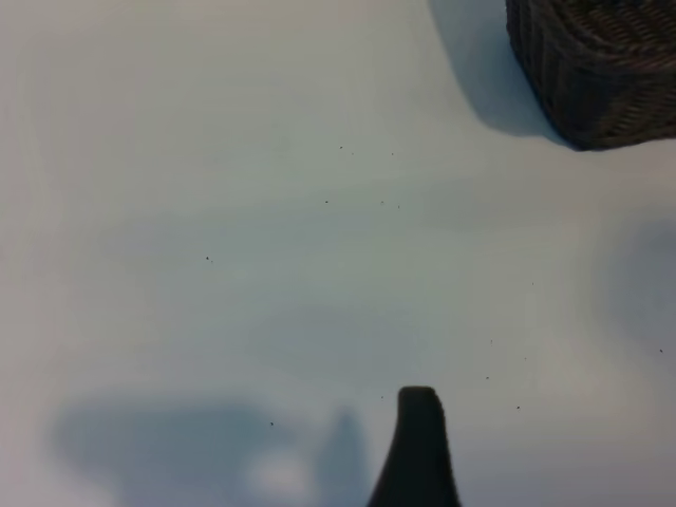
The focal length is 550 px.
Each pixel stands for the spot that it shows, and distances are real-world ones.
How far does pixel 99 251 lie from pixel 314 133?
10.9cm

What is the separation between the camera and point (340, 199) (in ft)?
0.783

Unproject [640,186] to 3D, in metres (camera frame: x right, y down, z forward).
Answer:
(0.130, -0.023, 0.242)

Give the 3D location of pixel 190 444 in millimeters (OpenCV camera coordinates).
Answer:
(-50, 67, 179)

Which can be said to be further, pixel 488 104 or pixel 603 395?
pixel 488 104

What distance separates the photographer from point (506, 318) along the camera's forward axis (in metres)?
0.205

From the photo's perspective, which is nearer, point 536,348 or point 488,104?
point 536,348

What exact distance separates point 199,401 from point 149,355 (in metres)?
0.026

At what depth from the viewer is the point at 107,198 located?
240mm

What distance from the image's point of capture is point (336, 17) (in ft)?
1.036

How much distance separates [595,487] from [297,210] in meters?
0.148

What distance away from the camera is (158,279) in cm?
21.6

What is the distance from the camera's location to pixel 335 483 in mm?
172

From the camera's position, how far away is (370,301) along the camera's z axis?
0.688 feet

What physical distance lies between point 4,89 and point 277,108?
0.141 meters

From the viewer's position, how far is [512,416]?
0.185 meters

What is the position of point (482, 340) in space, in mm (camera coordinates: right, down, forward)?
(50, 37, 200)

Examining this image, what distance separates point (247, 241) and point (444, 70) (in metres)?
0.143

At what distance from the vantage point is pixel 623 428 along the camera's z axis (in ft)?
0.600

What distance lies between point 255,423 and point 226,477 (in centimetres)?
1.9
